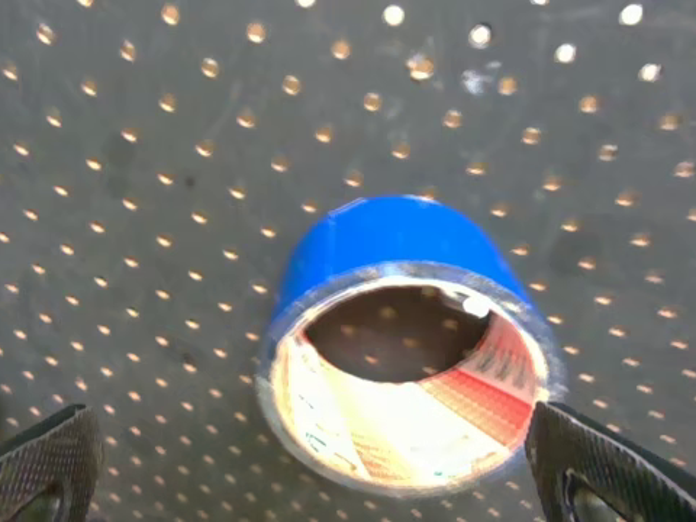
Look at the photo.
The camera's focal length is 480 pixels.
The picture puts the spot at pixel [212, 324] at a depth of 0.195 meters.
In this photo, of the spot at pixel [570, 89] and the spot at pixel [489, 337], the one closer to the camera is the spot at pixel [570, 89].
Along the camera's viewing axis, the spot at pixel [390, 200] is 0.161 meters out.
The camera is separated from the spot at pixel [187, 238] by 0.175 meters.
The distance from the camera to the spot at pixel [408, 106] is 0.149 meters.
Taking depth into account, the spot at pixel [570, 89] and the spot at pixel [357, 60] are 0.064 meters apart.
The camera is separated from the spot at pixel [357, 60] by 0.142 meters.
